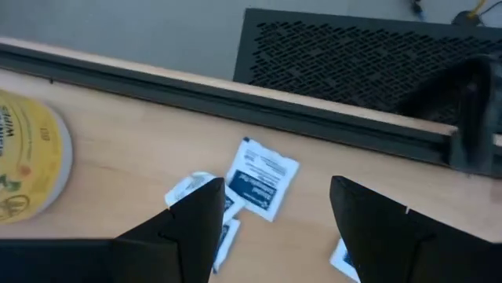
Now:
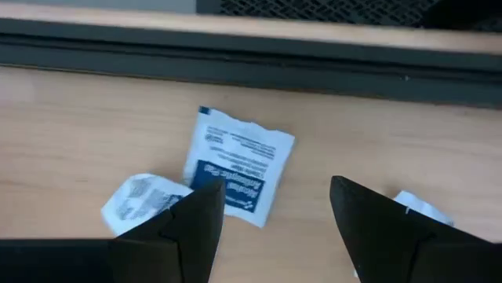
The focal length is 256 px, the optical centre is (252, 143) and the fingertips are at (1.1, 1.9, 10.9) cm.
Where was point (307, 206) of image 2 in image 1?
[304, 211]
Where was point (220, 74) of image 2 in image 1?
[261, 118]
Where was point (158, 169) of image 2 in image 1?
[210, 172]
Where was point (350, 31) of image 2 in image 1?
[348, 108]
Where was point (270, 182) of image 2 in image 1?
[280, 190]
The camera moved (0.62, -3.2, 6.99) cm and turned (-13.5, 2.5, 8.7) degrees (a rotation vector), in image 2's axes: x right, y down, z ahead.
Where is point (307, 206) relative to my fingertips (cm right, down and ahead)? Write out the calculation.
In image 1: (304, 211)
Lens distortion: small
Corrected for the turn = (304, 211) rotated by (13.5, -2.5, -8.7) degrees = (296, 142)
Shift in y = 142 − 206 = -64 px
Pixels from centre = 142 − 143 = -1 px
Depth = (focal length × move down − pixels from centre × move ahead) ÷ shift = (256 × (-3.2) − (-1) × 6.99) ÷ (-64) = (-819.2 − (-6.99)) ÷ (-64) = -812.21 ÷ (-64) = 12.7 cm
Right of the camera = (x − centre x) × depth ÷ focal length = (307 − 252) × 12.7 ÷ 256 = 2.7 cm
Down from the camera = (y − centre y) × depth ÷ focal length = (206 − 143) × 12.7 ÷ 256 = 3.1 cm
Offset = (right, down, depth) − fingertips = (2.7, 3.1, 12.7) − (1.1, 1.9, 10.9) = (1.6, 1.2, 1.8) cm
If I closed now, would that point be between the fingertips? no
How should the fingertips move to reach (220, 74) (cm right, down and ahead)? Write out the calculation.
In image 1: (261, 118)
Lens distortion: small
Corrected for the turn = (261, 118) rotated by (13.5, -2.5, -8.7) degrees = (241, 54)
Shift in x = 241 − 220 = 21 px
Pixels from centre = 241 − 252 = -11 px
Depth = (focal length × move right − pixels from centre × move ahead) ÷ shift = (256 × 0.62 − (-11) × 6.99) ÷ 21 = (158.72 − (-76.89)) ÷ 21 = 235.61 ÷ 21 = 11.2 cm
Right of the camera = (x − centre x) × depth ÷ focal length = (220 − 252) × 11.2 ÷ 256 = -1.4 cm
Down from the camera = (y − centre y) × depth ÷ focal length = (74 − 143) × 11.2 ÷ 256 = -3.0 cm
Offset = (right, down, depth) − fingertips = (-1.4, -3.0, 11.2) − (1.1, 1.9, 10.9) = (-2.5, -4.9, 0.3) cm
If I closed now, would that point be between the fingertips? no
